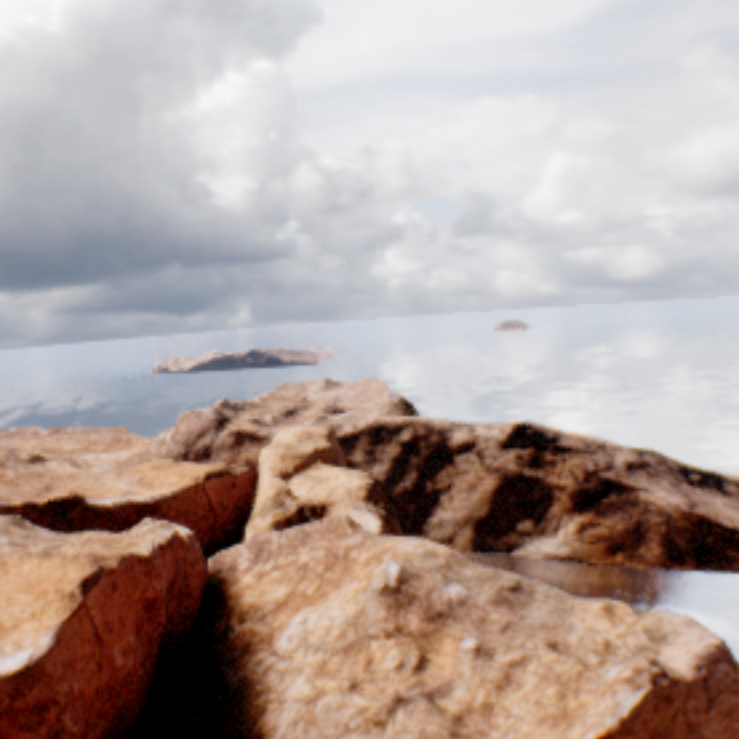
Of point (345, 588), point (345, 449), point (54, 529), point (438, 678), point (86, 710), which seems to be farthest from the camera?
point (345, 449)

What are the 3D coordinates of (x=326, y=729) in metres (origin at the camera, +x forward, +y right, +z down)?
(37.21, -2.22, 14.28)

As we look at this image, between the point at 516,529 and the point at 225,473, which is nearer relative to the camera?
the point at 225,473

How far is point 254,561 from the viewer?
52.5m

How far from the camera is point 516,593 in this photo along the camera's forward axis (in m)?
43.8

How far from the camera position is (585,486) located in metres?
73.3

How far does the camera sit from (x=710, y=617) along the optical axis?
6104 centimetres

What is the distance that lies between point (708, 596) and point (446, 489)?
2034 centimetres

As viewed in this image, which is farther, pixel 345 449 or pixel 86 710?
pixel 345 449

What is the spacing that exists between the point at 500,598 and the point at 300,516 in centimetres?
2158

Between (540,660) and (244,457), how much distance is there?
4606 cm

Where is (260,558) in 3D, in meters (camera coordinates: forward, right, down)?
(52.55, -7.00, 11.07)

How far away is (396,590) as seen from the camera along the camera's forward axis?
43.7 metres

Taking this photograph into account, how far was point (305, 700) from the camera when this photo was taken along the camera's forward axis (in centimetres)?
3941

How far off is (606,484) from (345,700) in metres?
39.6

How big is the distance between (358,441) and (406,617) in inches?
1463

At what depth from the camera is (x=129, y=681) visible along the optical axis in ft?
121

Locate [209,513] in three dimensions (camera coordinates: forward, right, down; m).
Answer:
(64.15, -12.32, 10.52)

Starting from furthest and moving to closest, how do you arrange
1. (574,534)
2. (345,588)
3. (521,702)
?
(574,534) → (345,588) → (521,702)

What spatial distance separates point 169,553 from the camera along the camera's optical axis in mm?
44142

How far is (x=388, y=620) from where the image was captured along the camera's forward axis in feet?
141

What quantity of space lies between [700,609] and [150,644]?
37.2 metres
